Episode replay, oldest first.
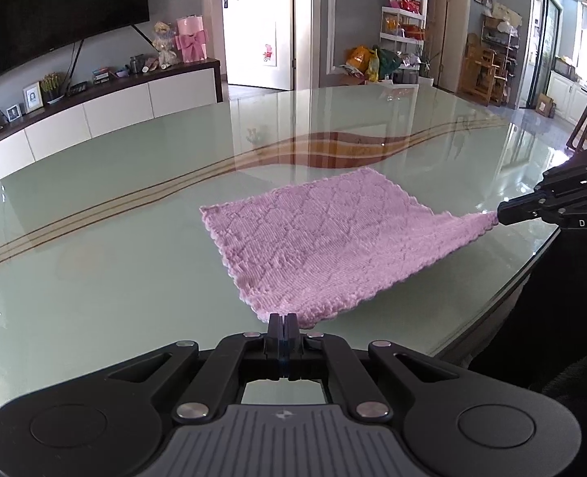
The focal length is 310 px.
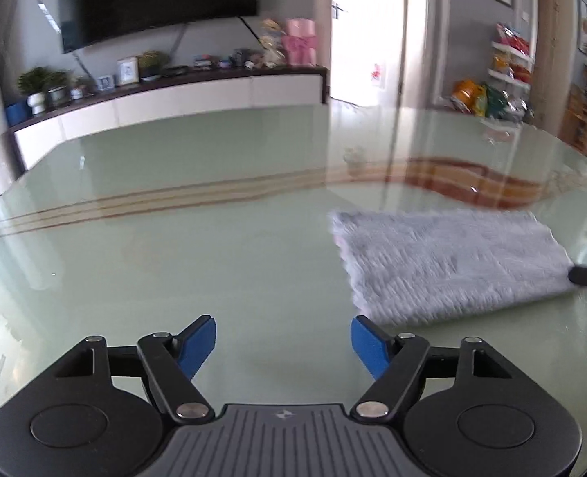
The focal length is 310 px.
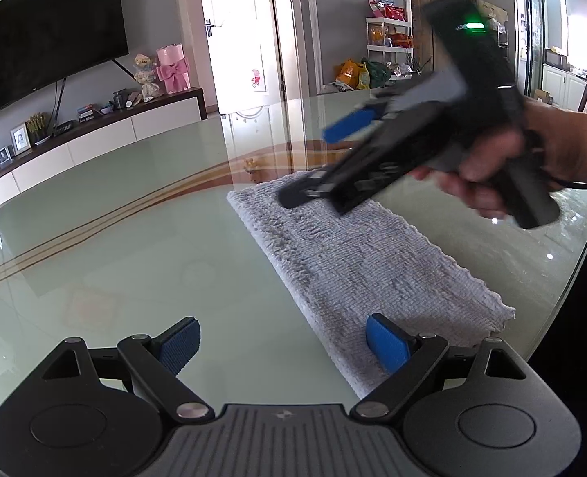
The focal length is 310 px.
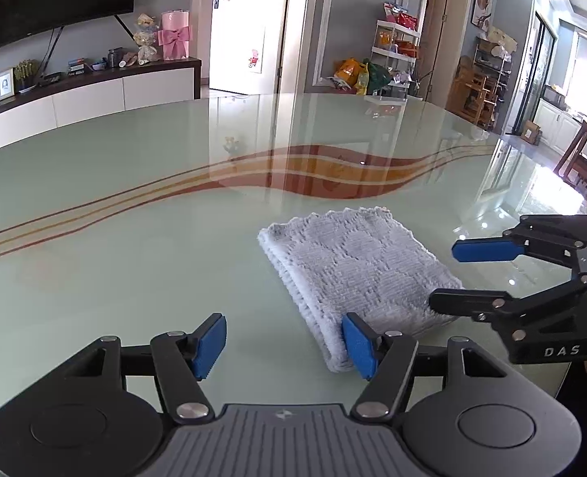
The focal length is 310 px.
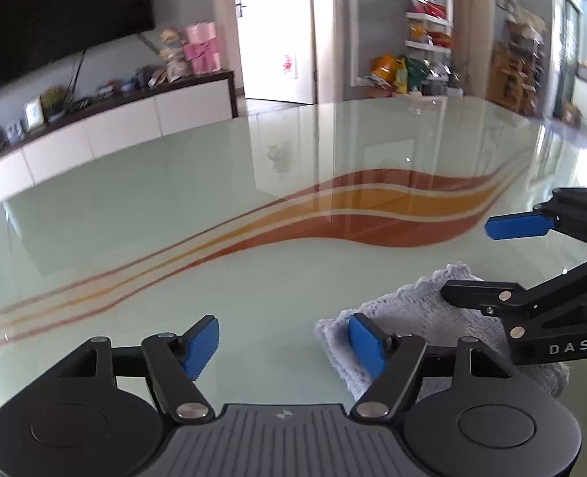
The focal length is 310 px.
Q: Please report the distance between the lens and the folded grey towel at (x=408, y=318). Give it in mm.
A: 161 millimeters.
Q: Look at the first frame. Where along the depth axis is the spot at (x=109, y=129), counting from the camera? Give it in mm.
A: 1386 millimeters.
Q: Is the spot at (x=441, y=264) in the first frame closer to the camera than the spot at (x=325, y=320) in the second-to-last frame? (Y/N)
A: N.
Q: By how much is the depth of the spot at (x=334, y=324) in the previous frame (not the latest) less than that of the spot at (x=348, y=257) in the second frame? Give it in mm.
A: 55 millimeters.
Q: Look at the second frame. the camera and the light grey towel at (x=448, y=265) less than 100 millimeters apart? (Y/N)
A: N.
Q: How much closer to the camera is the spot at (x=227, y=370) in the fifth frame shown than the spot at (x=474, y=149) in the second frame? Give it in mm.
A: 286 millimeters.
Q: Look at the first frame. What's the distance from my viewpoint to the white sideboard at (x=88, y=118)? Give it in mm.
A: 1281 millimeters.
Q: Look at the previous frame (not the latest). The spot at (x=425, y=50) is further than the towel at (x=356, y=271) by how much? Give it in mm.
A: 2450 millimeters.
